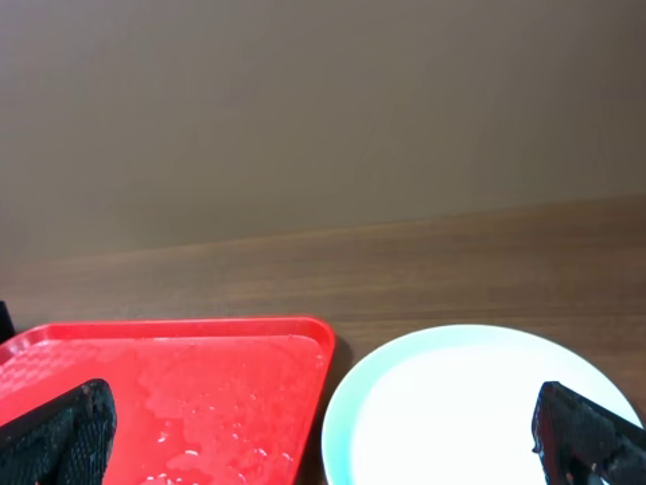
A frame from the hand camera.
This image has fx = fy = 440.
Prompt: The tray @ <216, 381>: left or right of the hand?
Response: Left

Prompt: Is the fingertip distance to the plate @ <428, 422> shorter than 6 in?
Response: Nope

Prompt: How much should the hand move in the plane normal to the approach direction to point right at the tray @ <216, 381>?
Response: Left 9.8 cm; down 20.5 cm

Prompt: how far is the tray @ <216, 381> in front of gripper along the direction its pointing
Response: 22.9 cm

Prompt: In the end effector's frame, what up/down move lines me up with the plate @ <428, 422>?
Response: Down 16.8 cm

